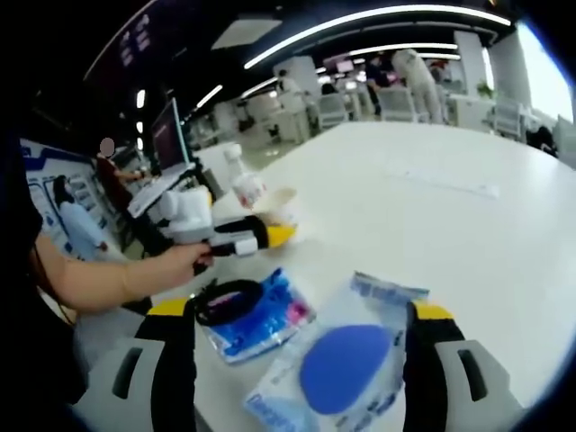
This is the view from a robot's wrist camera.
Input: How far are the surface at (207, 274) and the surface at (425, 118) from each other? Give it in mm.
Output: 2565 mm
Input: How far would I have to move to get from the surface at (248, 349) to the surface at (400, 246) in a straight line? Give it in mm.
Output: 253 mm
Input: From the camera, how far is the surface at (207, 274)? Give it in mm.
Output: 331 mm
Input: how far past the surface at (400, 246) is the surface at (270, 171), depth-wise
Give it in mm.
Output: 407 mm
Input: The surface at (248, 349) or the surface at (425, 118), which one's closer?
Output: the surface at (248, 349)
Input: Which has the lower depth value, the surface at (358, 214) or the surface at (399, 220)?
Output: the surface at (399, 220)
